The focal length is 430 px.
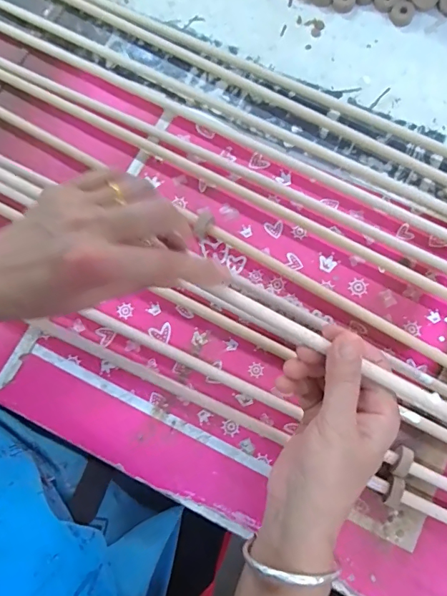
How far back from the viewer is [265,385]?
1.298ft

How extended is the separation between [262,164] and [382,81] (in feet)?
0.525

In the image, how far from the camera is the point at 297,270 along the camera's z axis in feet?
1.384

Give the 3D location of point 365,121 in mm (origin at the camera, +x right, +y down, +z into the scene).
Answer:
(151, -186, 456)

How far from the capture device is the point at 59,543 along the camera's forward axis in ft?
0.739

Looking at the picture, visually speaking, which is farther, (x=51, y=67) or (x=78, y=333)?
(x=51, y=67)

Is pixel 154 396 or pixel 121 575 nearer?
pixel 121 575

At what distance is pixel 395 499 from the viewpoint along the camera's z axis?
33.8 centimetres

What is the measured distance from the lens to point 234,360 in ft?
1.323

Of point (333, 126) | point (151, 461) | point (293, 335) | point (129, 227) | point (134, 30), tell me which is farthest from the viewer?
point (134, 30)

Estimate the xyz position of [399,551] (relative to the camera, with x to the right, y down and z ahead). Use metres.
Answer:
(0.150, 0.216, 0.345)

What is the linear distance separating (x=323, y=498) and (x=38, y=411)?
0.280 metres

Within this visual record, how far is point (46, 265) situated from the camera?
0.874 feet

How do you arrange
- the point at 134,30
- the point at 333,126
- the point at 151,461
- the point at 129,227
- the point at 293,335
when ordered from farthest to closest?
the point at 134,30, the point at 333,126, the point at 151,461, the point at 293,335, the point at 129,227

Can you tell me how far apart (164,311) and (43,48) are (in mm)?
342

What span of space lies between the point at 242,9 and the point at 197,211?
24.9 centimetres

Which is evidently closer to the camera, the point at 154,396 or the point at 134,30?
the point at 154,396

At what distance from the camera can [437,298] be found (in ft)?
1.306

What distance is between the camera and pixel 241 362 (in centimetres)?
40.2

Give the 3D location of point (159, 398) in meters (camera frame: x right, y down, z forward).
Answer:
(-0.058, 0.094, 0.399)

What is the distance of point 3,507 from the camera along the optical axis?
0.237m

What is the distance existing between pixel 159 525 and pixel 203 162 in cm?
35.3
